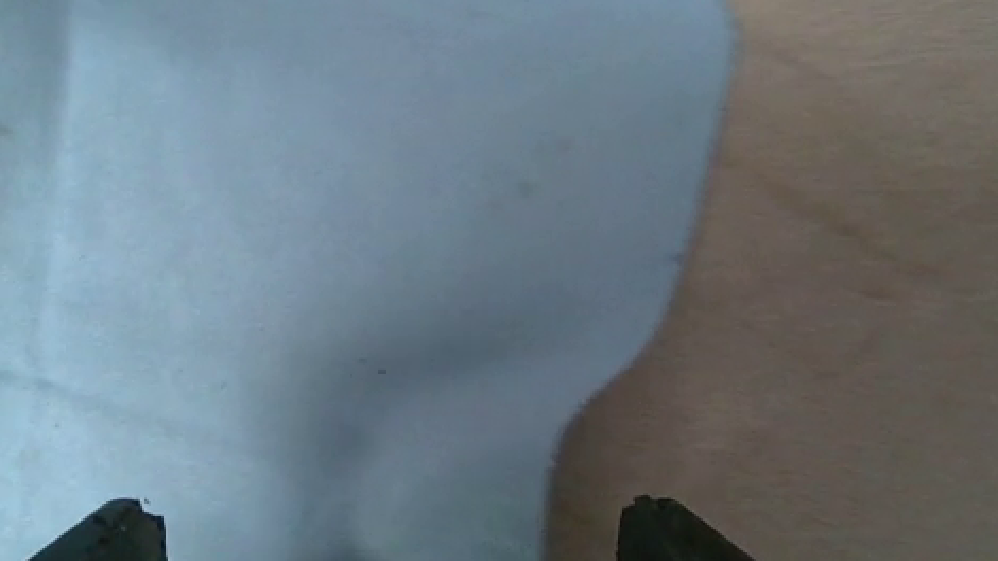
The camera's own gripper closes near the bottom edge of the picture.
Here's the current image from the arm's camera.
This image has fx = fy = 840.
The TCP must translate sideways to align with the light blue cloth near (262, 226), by 0.018 m to the left.
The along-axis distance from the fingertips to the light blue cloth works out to 0.034 m.
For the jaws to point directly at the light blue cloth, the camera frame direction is up.
